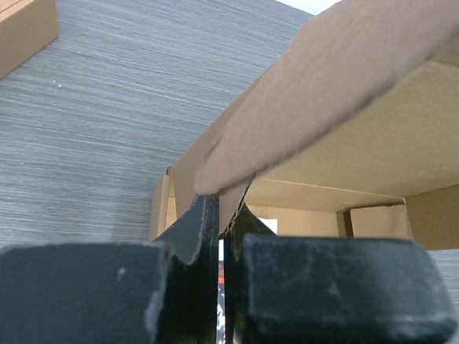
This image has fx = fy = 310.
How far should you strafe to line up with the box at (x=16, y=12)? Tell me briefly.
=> 160 millimetres to the left or so.
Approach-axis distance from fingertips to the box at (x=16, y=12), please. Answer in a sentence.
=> The box at (x=16, y=12) is 160 millimetres ahead.
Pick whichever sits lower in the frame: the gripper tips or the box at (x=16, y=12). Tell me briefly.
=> The gripper tips are lower in the frame.
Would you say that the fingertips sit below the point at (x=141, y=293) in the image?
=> No.
